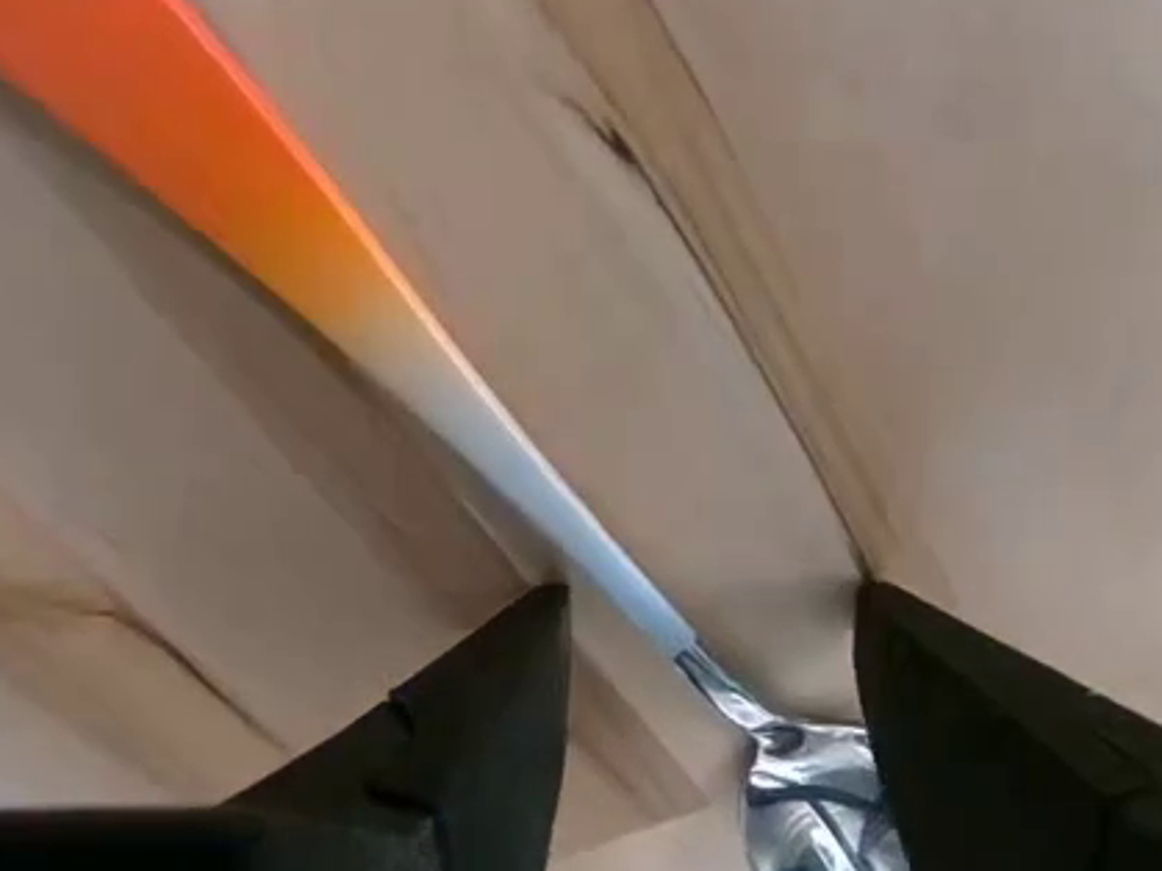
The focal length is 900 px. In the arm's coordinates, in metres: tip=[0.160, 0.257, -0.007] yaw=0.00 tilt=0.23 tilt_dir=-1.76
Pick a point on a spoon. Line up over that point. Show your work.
Spoon: pixel (87, 31)
Spot straight below the gripper: (726, 608)
Gap right in the image ~ -0.058 m
Gap up in the image ~ 0.064 m
Image right, in the arm's axes = (cos(yaw), sin(yaw)) = (cos(0.00), sin(0.00)) = (1.000, 0.000)
Image up, in the arm's axes = (-sin(yaw), cos(yaw)) = (0.000, 1.000)
Move = gap right * image right + gap up * image up = -0.058 * (1.000, 0.000) + 0.064 * (0.000, 1.000) = (-0.058, 0.064) m
New position = tip + move = (0.160, 0.257) + (-0.058, 0.064) = (0.102, 0.321) m
Length of the move = sqrt((-0.058)**2 + 0.064**2) = 0.086 m
Lined up before moving (within 0.02 m)? 0.086 >= 0.02, so no
